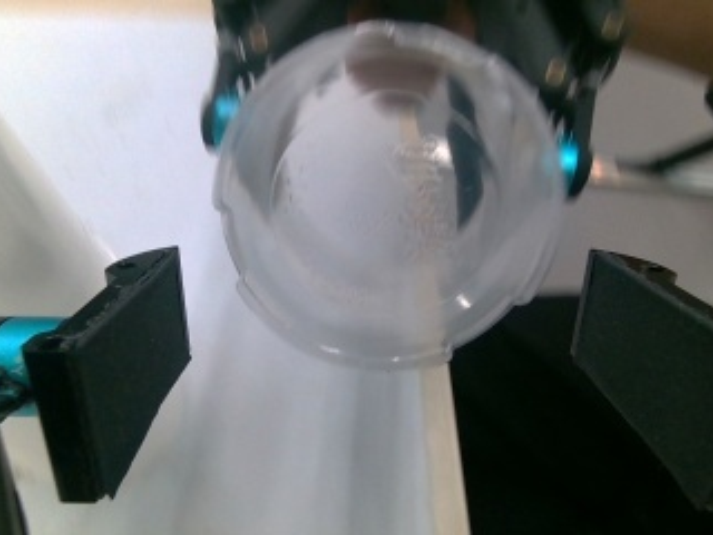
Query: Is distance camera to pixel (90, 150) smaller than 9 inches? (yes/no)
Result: no
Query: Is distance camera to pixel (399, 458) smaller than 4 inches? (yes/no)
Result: no
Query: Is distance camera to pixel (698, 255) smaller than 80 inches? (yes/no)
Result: yes
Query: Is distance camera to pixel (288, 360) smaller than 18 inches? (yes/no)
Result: yes
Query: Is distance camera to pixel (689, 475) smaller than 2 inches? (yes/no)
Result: no
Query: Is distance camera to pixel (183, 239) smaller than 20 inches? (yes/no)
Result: yes
